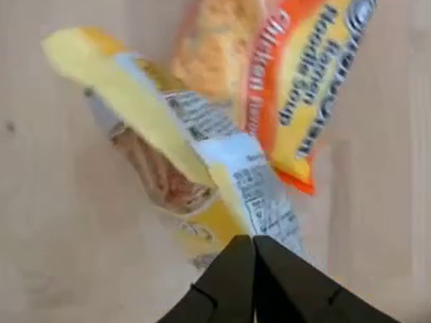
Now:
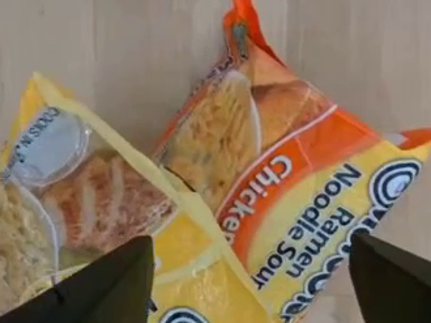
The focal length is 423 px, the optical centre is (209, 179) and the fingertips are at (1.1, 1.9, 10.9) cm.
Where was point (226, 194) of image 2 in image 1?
[249, 49]
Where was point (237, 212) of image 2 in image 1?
[260, 61]
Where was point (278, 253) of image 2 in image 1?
[295, 88]
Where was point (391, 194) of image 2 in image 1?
[361, 19]
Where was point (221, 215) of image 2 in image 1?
[249, 66]
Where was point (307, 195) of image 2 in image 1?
[304, 37]
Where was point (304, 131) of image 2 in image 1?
out of view
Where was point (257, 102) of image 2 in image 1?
out of view
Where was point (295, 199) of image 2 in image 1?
[297, 42]
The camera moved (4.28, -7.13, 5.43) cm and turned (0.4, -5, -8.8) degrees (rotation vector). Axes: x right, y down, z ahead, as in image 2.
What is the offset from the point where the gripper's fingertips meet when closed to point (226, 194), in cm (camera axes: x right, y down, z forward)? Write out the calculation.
In image 1: (249, 49)
Lens distortion: small
With the camera's turn undone = (249, 49) rotated by (-0.4, 5, 8.8) degrees = (306, 61)
Disparity in y = 61 - 194 = -133 px
Pixels from centre = 61 - 179 = -118 px
Depth = (focal length * move down - pixels from centre * move ahead) / disparity = (423 * (-7.13) - (-118) * 5.43) / (-133) = (-3015.99 - (-640.74)) / (-133) = -2375.25 / (-133) = 17.9 cm
Right of the camera = (x - centre x) * depth / focal length = (226 - 209) * 17.9 / 423 = 0.7 cm
Down from the camera = (y - centre y) * depth / focal length = (194 - 179) * 17.9 / 423 = 0.6 cm
Offset = (right, down, depth) - fingertips = (0.7, 0.6, 17.9) - (1.1, 1.9, 10.9) = (-0.4, -1.3, 7.0) cm
Would closing now pinch that exact spot? no
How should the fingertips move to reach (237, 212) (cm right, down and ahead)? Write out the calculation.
In image 1: (260, 61)
Lens distortion: small
With the camera's turn undone = (260, 61) rotated by (-0.4, 5, 8.8) degrees = (315, 74)
Disparity in y = 74 - 212 = -138 px
Pixels from centre = 74 - 179 = -105 px
Depth = (focal length * move down - pixels from centre * move ahead) / disparity = (423 * (-7.13) - (-105) * 5.43) / (-138) = (-3015.99 - (-570.15)) / (-138) = -2445.84 / (-138) = 17.7 cm
Right of the camera = (x - centre x) * depth / focal length = (237 - 209) * 17.7 / 423 = 1.2 cm
Down from the camera = (y - centre y) * depth / focal length = (212 - 179) * 17.7 / 423 = 1.4 cm
Offset = (right, down, depth) - fingertips = (1.2, 1.4, 17.7) - (1.1, 1.9, 10.9) = (0.1, -0.5, 6.8) cm
Would closing now pinch that exact spot? no
